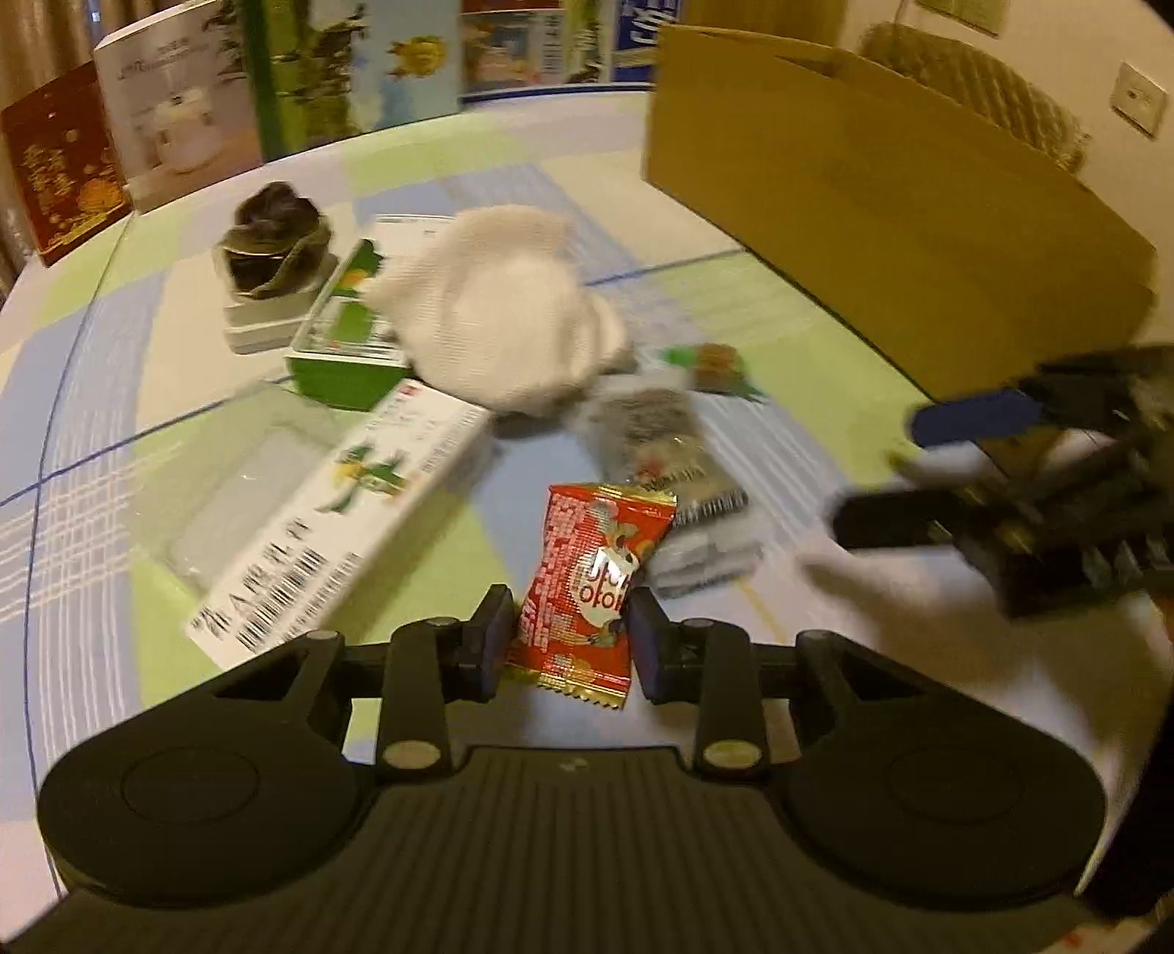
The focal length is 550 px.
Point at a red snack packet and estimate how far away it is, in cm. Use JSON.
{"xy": [569, 647], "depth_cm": 14.7}
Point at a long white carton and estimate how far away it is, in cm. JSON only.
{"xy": [422, 435], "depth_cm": 18.4}
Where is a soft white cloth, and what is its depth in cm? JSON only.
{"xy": [491, 312], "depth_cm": 19.4}
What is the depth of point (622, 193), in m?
0.357
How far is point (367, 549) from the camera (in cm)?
15.5
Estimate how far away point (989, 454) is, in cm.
22.4
